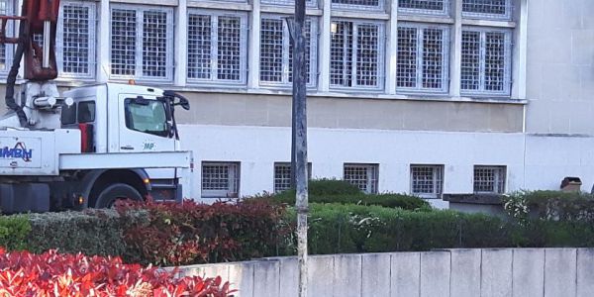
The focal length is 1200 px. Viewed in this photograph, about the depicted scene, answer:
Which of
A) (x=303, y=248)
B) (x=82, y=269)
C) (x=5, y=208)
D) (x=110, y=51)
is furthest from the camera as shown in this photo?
(x=110, y=51)

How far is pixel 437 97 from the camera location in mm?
29547

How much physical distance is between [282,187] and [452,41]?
19.1ft

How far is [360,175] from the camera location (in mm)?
29125

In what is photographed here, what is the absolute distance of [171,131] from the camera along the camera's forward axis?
22.5 metres

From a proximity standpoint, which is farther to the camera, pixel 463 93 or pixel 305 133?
pixel 463 93

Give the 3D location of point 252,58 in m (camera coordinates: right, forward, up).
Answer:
(-1.03, 27.88, 2.09)

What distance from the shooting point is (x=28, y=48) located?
2230cm

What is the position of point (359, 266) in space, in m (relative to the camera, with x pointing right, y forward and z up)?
(0.70, 13.37, -1.32)

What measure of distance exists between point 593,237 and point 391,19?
14.6m

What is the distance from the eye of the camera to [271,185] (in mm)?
27922

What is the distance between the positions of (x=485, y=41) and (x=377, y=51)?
300 cm

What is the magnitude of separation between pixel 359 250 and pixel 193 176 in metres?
12.2

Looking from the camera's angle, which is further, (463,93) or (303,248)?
(463,93)

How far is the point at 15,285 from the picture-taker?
6312 mm

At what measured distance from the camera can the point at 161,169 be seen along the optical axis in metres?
22.2

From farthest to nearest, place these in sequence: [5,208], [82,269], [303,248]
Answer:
[5,208] → [303,248] → [82,269]

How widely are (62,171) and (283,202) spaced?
5.52 metres

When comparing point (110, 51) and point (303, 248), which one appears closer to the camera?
point (303, 248)

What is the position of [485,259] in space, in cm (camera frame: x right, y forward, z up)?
(222, 1412, -131)

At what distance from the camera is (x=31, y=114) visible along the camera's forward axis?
22.1 meters

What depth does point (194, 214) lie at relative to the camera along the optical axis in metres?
12.6

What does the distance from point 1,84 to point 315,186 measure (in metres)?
8.09
